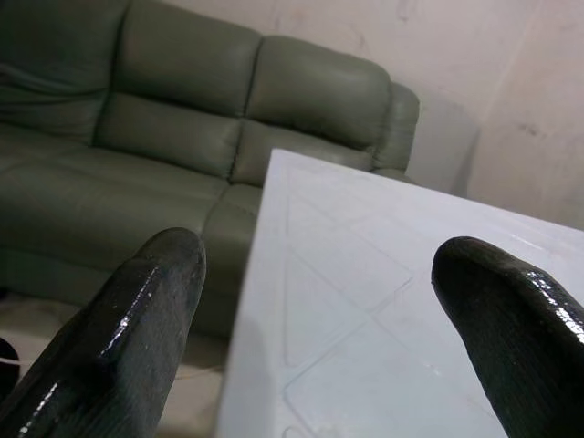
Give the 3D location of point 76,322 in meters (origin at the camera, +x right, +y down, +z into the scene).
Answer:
(-0.037, 0.018, 0.062)

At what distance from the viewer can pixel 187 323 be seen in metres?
0.089

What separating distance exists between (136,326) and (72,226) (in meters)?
0.955

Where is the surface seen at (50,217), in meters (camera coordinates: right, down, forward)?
(-0.578, 0.001, 0.865)

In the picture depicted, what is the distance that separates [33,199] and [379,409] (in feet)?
3.093

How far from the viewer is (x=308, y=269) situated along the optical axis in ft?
1.067

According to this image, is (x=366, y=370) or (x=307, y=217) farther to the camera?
(x=307, y=217)

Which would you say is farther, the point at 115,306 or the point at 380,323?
the point at 380,323

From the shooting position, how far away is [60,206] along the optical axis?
0.869 metres

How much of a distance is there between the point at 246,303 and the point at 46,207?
0.822 meters

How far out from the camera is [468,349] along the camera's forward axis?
8.8 cm

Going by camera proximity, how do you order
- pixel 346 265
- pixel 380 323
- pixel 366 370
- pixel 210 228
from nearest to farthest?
pixel 366 370 < pixel 380 323 < pixel 346 265 < pixel 210 228

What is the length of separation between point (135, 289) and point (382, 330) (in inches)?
9.26

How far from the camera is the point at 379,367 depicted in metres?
0.235

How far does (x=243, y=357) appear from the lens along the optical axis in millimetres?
213

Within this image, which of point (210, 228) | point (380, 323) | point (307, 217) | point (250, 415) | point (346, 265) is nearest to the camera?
point (250, 415)

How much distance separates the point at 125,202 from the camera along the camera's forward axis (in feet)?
2.991

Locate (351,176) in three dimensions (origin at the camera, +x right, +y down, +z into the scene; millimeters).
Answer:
(99, -74, 676)

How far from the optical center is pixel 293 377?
0.209 m

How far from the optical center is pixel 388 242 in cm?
43.7

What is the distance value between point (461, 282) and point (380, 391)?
0.154 metres

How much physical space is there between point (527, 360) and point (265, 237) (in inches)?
11.87

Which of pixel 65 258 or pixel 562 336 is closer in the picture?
pixel 562 336
